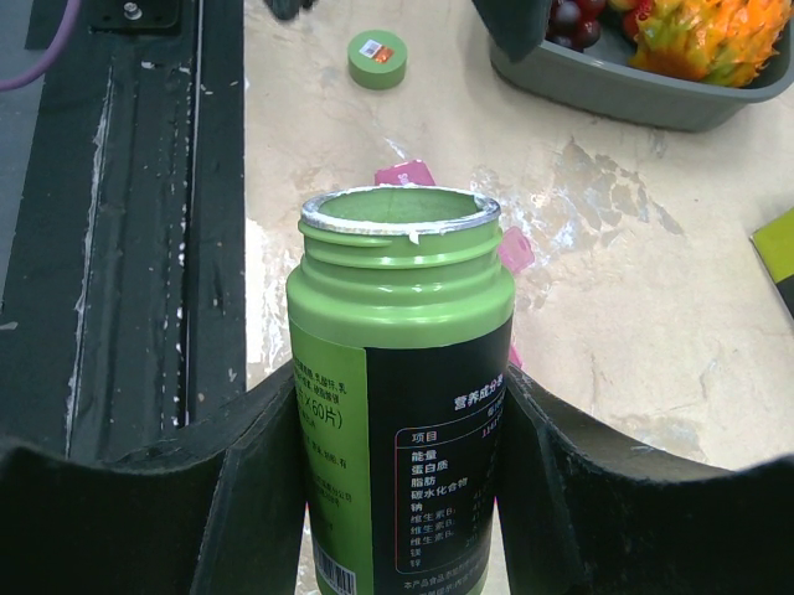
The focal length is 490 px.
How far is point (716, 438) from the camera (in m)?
0.328
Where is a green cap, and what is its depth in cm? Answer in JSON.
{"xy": [376, 52], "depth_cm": 40.0}
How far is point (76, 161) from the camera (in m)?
0.352
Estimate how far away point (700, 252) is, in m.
0.380
